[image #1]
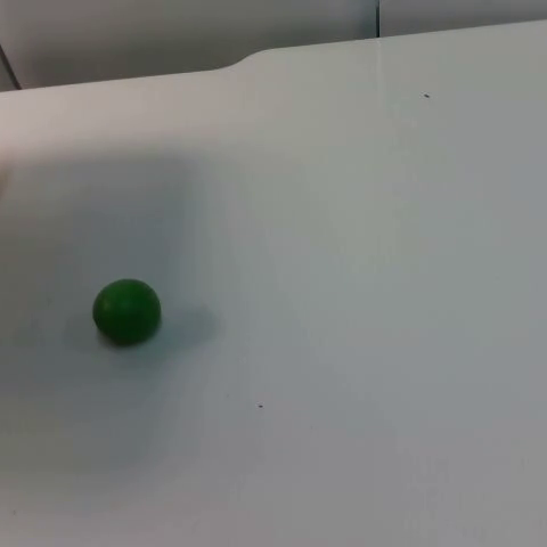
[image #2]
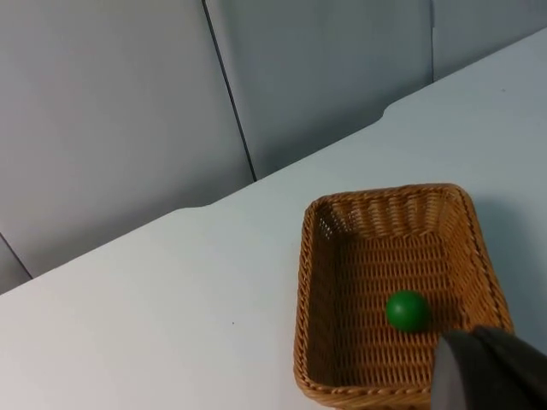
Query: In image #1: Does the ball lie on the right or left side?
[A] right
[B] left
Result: [B]
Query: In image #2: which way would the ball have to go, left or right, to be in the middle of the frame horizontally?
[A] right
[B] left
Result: [B]
